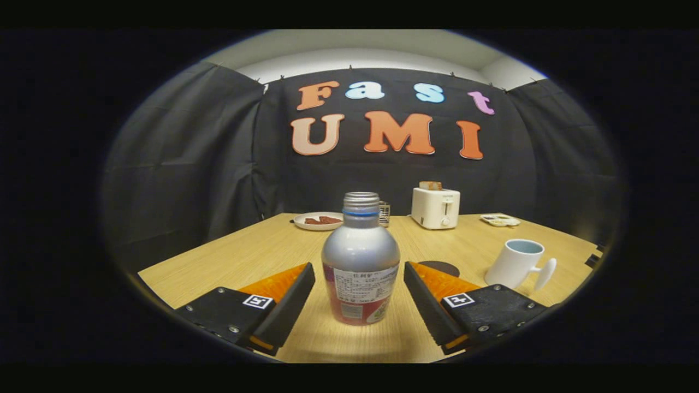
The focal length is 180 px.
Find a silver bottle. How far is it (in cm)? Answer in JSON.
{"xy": [361, 256], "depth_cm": 12.9}
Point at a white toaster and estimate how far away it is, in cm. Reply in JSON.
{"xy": [435, 207], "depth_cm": 48.2}
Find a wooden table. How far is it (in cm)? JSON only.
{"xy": [262, 251], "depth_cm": 36.1}
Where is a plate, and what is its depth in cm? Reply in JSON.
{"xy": [318, 228], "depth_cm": 52.5}
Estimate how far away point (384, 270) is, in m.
0.133
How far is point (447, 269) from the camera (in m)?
0.267
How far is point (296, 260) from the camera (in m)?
0.331
